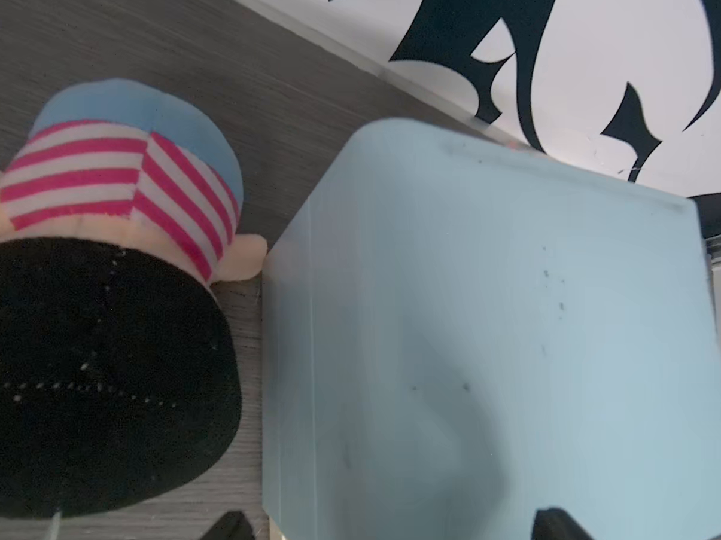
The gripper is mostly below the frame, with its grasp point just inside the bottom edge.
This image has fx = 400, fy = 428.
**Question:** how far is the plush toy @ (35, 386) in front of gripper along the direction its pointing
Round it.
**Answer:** 3 centimetres

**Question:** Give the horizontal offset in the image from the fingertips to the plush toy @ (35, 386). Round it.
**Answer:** 10 centimetres to the left

